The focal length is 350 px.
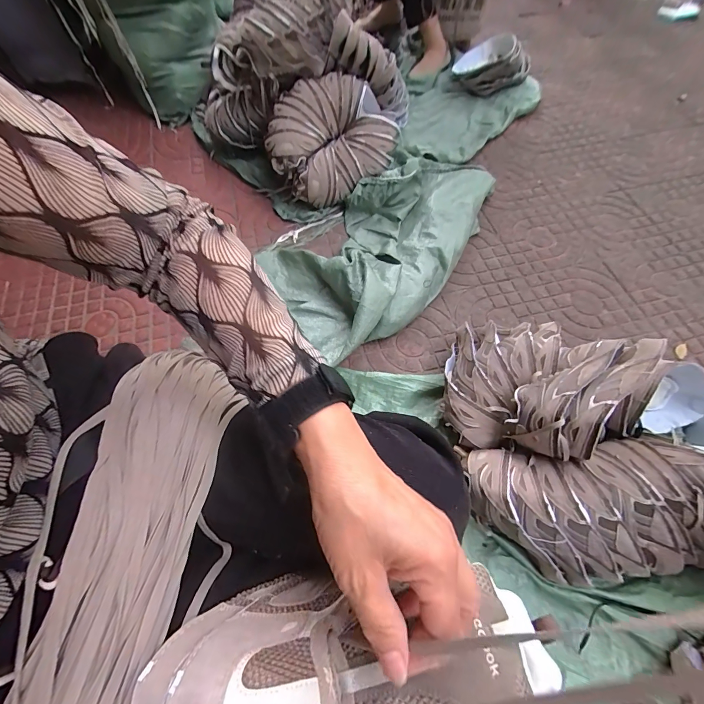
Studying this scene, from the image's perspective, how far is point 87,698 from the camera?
209 millimetres

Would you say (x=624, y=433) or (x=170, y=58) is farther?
(x=170, y=58)

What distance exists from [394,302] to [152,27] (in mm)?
1228

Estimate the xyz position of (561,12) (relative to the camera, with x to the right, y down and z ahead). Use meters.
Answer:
(0.826, -1.339, 1.360)

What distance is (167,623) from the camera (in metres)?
0.242

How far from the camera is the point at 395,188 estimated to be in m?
1.020

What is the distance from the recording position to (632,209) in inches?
39.63

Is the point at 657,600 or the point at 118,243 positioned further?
the point at 657,600

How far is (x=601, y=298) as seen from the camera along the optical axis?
0.910m

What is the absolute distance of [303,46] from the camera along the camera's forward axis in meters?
0.980

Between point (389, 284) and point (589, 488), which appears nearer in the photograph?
point (589, 488)

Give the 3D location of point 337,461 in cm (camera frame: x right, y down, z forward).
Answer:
(-0.8, 6.1, 19.2)

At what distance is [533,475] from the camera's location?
1.934 ft

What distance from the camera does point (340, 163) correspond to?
1031 millimetres

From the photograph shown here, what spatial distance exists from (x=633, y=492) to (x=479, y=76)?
1401 millimetres

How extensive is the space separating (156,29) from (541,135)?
1319 mm

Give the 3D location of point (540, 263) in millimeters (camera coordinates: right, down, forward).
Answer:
(530, -249, 970)

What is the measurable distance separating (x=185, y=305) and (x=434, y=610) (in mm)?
232

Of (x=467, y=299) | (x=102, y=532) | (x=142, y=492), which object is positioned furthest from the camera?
(x=467, y=299)

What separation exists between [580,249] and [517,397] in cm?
61.4

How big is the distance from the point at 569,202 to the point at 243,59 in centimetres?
103.5

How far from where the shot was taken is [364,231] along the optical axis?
3.452 ft

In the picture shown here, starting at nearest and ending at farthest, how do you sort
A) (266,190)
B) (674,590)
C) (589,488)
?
(589,488), (674,590), (266,190)
